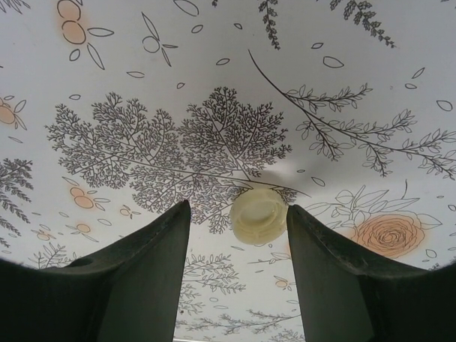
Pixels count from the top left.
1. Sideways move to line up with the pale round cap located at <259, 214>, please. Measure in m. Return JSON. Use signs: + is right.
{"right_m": 0.011}
